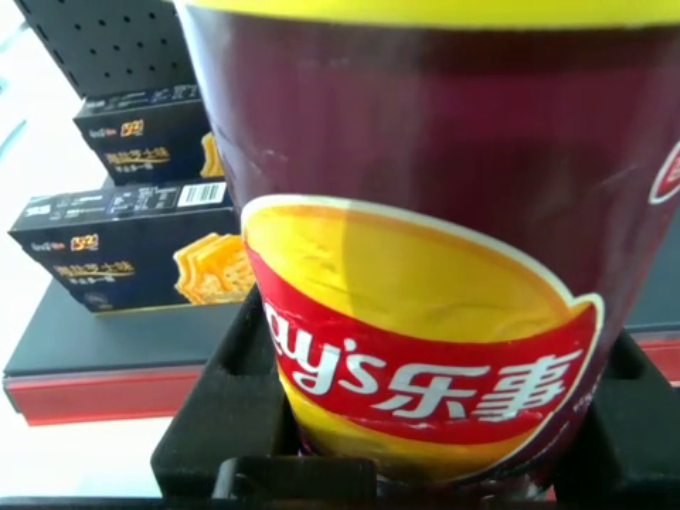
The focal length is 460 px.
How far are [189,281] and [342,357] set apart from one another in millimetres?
324

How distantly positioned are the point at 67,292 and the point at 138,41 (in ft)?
0.820

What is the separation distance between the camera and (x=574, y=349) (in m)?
0.058

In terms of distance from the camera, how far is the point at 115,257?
342 mm

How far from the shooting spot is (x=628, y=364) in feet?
0.276

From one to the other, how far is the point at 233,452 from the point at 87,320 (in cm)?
38.0

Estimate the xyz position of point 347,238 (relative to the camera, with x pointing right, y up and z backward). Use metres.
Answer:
(0.001, 0.002, -0.050)

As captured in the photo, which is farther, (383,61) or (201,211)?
(201,211)

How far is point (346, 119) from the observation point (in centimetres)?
4.3

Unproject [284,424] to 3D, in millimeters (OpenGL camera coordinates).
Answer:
(-9, -29, -79)

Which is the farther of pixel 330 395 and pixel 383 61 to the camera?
pixel 330 395

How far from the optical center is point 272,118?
0.154ft

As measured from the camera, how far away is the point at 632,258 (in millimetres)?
53

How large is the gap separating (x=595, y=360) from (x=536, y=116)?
41 millimetres

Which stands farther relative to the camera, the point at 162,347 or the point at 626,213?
the point at 162,347

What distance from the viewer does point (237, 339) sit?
0.094m

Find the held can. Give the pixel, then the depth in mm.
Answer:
[417,213], 46 mm

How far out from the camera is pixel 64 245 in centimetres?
33.5
